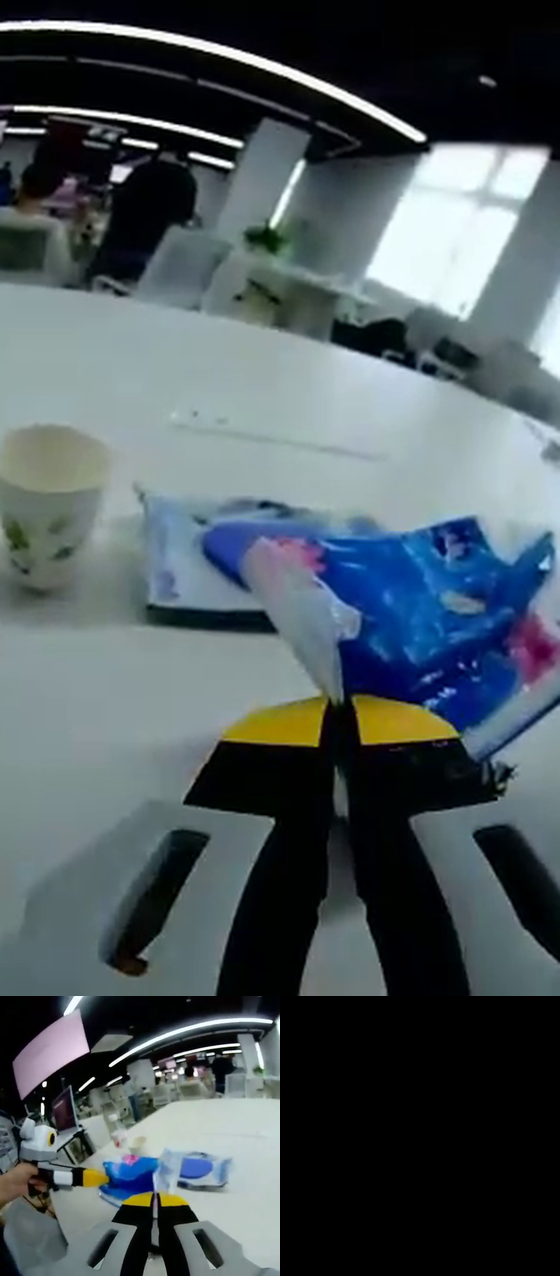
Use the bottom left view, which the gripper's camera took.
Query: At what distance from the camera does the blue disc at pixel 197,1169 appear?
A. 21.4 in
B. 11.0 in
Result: B
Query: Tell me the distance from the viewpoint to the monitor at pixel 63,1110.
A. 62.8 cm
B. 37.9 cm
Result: A
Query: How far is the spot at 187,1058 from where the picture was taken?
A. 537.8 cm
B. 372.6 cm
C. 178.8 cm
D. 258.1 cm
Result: D
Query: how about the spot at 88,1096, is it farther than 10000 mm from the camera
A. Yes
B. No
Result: B
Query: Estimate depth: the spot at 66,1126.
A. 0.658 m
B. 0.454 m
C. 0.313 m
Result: A
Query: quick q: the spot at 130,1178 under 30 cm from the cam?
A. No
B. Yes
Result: B
